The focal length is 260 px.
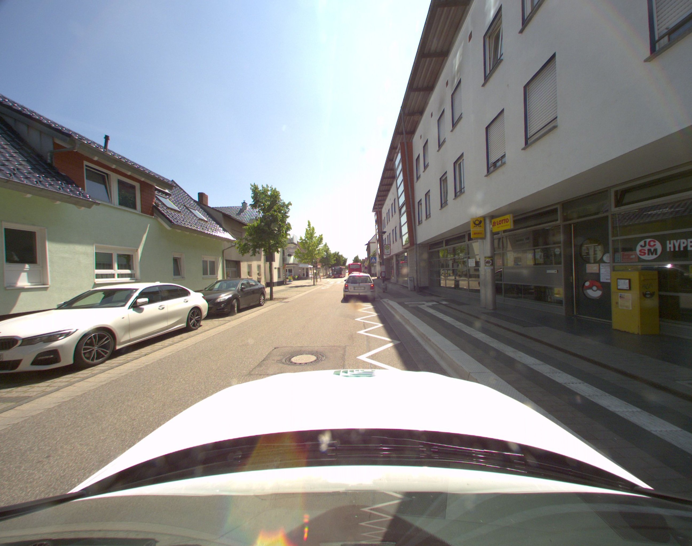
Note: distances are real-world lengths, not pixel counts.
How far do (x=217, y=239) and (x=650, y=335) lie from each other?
767 inches

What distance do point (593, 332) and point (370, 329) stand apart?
15.2ft

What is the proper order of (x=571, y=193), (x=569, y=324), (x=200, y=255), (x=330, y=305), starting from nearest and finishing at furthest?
(x=569, y=324) < (x=571, y=193) < (x=330, y=305) < (x=200, y=255)

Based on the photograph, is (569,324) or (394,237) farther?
(394,237)

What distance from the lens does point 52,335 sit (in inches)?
169

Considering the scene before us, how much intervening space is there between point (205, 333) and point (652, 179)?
11042mm

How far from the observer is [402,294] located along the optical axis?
16.1 metres

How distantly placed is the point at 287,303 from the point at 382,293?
21.5 feet

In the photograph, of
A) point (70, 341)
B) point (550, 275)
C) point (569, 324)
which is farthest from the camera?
point (550, 275)

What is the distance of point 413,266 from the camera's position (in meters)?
18.4

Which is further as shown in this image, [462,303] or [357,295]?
[357,295]

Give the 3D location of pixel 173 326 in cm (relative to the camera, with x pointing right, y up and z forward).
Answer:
(-461, -141, 673)

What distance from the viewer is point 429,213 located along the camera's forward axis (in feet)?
48.4

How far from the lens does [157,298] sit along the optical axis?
6.57m

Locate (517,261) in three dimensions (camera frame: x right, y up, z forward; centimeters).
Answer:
(571, 35, 886)

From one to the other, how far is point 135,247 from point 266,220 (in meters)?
6.21

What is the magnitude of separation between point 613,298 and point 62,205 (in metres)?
15.4

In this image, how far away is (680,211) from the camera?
303 inches

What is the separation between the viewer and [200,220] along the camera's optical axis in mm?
16348

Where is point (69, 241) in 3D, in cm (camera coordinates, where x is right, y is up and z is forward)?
(-941, 97, 864)

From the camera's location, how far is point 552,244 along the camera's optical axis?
730cm

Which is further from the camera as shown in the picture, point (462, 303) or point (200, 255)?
point (200, 255)

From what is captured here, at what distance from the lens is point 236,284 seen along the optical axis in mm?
13086
